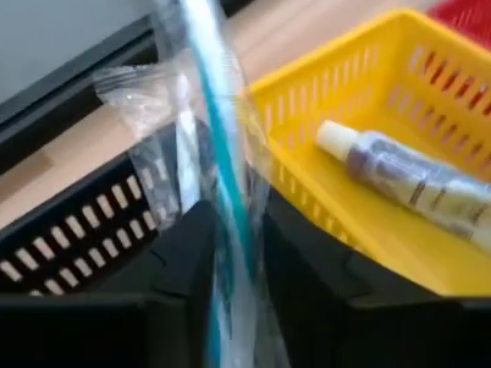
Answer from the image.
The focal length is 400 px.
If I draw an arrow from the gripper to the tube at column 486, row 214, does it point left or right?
right
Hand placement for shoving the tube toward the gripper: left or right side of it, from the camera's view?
right
